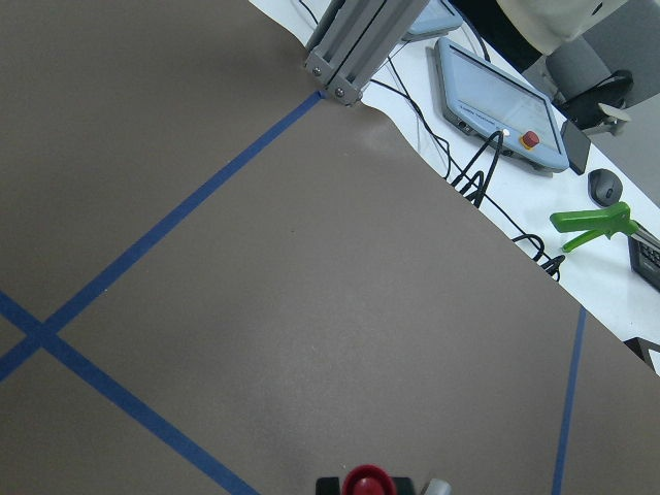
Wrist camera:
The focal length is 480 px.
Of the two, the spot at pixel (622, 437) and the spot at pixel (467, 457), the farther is the spot at pixel (622, 437).
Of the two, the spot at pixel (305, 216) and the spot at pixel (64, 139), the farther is the spot at pixel (305, 216).
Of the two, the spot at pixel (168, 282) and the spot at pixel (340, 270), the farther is the spot at pixel (340, 270).
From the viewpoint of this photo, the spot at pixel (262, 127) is 17.7 inches away.
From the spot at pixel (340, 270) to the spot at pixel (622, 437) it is 14.1 inches.
